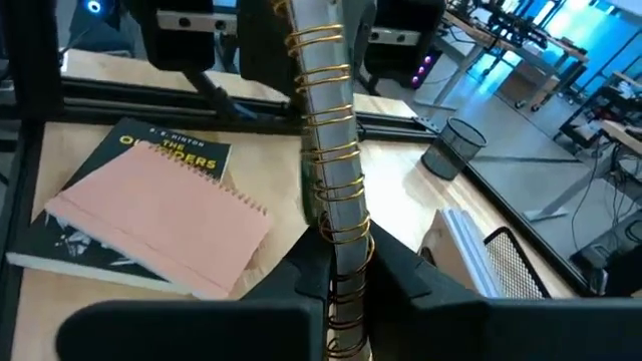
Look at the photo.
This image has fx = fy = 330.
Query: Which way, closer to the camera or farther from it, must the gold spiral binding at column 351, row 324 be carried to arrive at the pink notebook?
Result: farther
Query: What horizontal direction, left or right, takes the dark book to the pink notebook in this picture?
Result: right
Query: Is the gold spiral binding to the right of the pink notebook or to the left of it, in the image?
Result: right
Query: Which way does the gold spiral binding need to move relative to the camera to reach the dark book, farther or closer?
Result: farther
